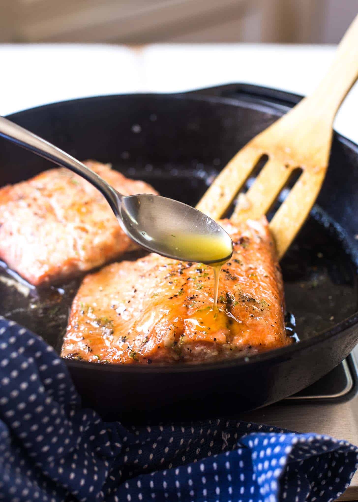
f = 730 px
Operator: the skillet handle at (252, 94) vs the glazed salmon fillet at (182, 306), which is further away
Answer in a sentence.
Robot: Between the skillet handle at (252, 94) and the glazed salmon fillet at (182, 306), the more distant from the lens is the skillet handle.
Operator: What's the overall length of the glazed salmon fillet at (182, 306)? Answer in a sentence.
Robot: Along its longest axis, the glazed salmon fillet at (182, 306) measures 103 mm.
Operator: Checking: how far is the spoon bowl at (174, 229) from my camera right now? Answer in a sentence.
Robot: The camera depth at the spoon bowl at (174, 229) is 346 mm.
Operator: Estimate the distance that separates the glazed salmon fillet at (182, 306) and the skillet handle at (252, 94). Answer in a sentence.
Robot: The skillet handle at (252, 94) lies at a distance from the glazed salmon fillet at (182, 306) of about 204 mm.
